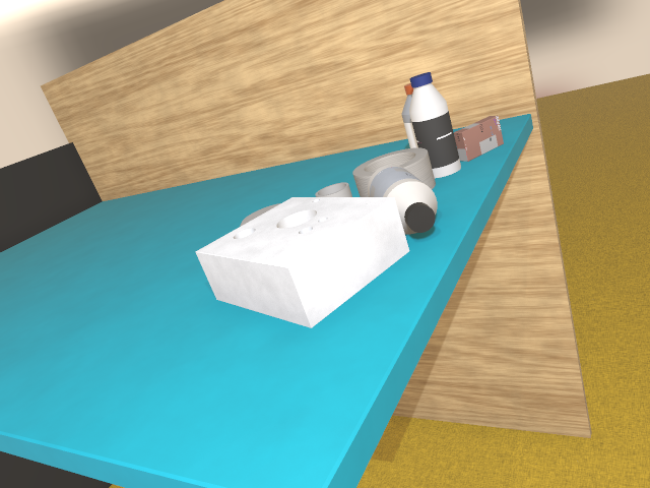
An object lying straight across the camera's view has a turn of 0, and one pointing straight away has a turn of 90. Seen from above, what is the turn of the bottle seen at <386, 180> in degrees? around 84 degrees
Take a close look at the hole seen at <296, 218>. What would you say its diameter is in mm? around 47 millimeters
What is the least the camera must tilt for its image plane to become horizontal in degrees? around 70 degrees
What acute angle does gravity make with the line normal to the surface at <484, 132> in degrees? around 90 degrees
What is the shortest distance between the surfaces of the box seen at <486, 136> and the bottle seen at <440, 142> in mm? around 14 millimeters
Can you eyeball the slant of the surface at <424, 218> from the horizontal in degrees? around 90 degrees
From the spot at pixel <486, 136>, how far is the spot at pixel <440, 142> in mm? around 102 millimeters
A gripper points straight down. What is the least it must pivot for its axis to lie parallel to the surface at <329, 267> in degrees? around 0 degrees
